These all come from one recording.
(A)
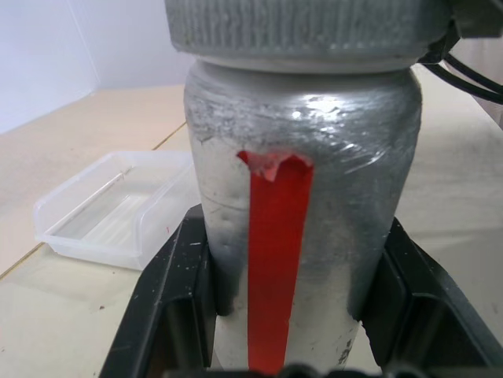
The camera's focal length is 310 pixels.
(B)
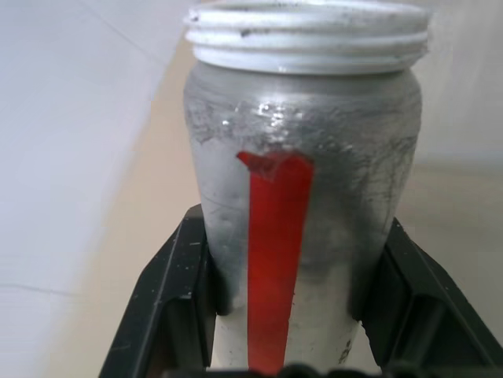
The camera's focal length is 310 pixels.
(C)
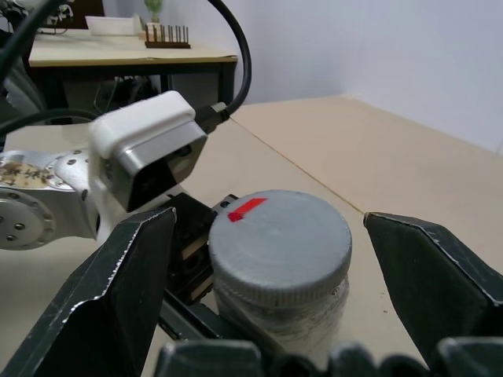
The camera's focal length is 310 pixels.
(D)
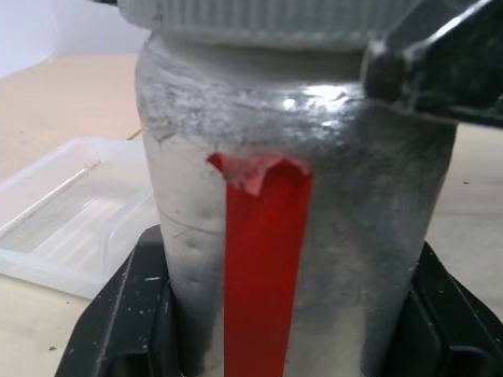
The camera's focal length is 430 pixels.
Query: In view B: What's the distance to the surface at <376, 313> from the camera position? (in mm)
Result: 70
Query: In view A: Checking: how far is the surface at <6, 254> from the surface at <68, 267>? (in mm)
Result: 72
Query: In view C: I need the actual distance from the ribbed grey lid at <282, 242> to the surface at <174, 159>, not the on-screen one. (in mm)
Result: 61
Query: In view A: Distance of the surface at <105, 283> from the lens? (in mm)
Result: 212
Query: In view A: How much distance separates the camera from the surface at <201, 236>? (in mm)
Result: 71
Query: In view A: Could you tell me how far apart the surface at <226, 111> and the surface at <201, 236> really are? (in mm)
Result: 30
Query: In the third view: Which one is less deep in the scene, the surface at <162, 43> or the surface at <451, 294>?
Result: surface at <451, 294>
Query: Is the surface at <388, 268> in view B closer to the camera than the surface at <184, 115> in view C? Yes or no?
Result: yes
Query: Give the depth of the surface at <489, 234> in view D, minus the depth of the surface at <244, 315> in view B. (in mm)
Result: 165
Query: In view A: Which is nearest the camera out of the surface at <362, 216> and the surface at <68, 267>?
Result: surface at <362, 216>
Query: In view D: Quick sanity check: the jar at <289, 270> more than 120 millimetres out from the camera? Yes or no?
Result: no
